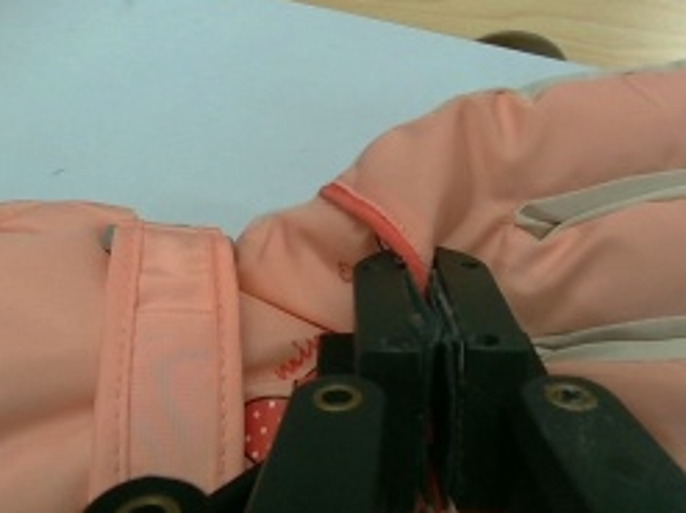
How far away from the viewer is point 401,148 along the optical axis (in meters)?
0.12

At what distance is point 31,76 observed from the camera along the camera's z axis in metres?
0.30

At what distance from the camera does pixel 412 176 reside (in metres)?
0.12

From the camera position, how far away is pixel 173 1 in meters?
0.31

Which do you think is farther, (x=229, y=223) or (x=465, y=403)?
(x=229, y=223)

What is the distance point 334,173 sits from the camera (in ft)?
0.77

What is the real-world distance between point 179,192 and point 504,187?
6.01 inches

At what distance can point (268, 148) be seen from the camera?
0.25m

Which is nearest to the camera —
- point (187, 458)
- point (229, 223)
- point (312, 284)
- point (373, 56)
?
point (187, 458)

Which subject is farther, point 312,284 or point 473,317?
point 312,284

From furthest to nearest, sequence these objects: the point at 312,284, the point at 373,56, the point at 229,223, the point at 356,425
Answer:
1. the point at 373,56
2. the point at 229,223
3. the point at 312,284
4. the point at 356,425

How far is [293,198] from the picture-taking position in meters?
0.23

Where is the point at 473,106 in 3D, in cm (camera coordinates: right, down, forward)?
(2.8, -3.2, 12.7)

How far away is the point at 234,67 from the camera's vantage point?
27.7 centimetres

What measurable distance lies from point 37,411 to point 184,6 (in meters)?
0.26

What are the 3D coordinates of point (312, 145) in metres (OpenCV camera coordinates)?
(-0.012, -0.044, 0.243)

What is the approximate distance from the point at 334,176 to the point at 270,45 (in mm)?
89

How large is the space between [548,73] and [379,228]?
17.6 cm

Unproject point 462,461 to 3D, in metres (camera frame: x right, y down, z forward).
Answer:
(0.016, 0.027, 0.078)

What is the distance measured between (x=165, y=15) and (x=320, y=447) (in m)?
0.30

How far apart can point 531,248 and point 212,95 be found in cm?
19.1

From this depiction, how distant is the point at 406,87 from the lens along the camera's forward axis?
254mm

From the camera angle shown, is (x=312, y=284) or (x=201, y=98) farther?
(x=201, y=98)
